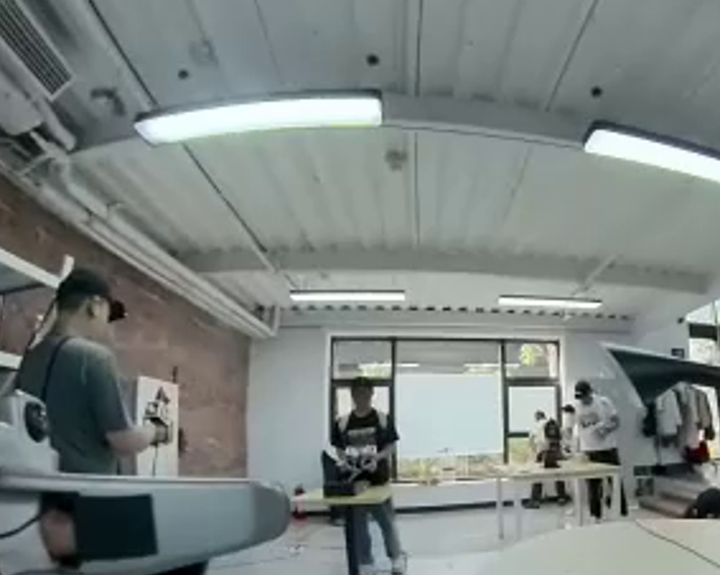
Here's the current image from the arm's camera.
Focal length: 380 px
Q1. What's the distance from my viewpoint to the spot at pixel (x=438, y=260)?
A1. about 3072 mm

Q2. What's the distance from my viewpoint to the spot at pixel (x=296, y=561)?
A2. about 2456 mm

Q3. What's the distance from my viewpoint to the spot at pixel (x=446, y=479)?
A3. about 3583 mm

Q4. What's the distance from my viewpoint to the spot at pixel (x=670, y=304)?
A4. about 3051 mm

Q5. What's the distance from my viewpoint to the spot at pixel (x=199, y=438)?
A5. about 3533 mm

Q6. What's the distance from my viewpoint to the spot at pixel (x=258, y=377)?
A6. about 4452 mm

